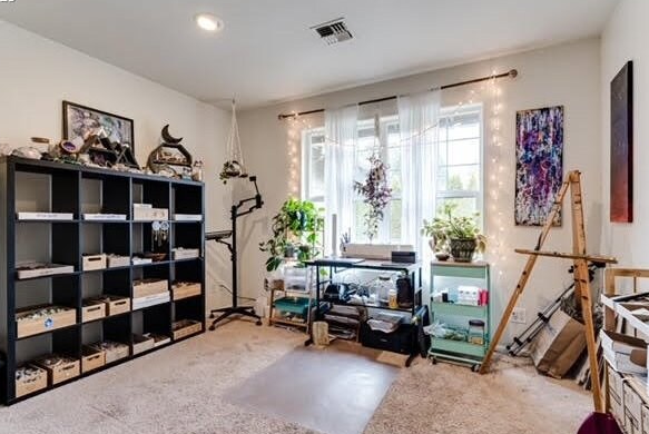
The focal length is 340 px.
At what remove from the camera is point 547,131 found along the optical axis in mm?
2864

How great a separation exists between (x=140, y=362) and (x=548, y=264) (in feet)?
11.5

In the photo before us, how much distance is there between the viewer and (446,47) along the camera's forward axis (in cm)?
289

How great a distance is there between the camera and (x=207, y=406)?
2121 millimetres

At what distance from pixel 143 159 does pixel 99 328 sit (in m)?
1.65

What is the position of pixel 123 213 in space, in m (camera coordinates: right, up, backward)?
(-1.72, 0.03, -2.86)

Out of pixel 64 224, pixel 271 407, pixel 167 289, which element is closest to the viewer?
pixel 271 407

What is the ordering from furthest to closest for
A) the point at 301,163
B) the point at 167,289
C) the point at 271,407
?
the point at 301,163
the point at 167,289
the point at 271,407

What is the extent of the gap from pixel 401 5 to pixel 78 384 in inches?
137

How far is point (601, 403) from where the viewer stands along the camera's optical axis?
1.93 meters

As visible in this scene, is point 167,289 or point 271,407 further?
point 167,289

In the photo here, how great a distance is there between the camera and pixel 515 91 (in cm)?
299

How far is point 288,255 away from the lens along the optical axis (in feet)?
12.2

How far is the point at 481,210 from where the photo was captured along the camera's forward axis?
10.2 ft

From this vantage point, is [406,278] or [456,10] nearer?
[456,10]

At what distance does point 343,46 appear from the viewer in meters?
2.87

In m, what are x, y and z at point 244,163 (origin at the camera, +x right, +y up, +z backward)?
(-1.04, 0.70, -4.41)

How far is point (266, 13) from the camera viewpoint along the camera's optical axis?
2398 mm

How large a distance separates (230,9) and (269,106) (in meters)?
1.92

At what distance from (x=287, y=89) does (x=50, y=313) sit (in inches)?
117

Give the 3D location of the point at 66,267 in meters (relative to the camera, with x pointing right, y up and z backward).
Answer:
(-1.89, -0.37, -2.44)

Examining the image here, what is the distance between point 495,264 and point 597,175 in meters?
1.04

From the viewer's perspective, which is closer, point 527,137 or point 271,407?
point 271,407
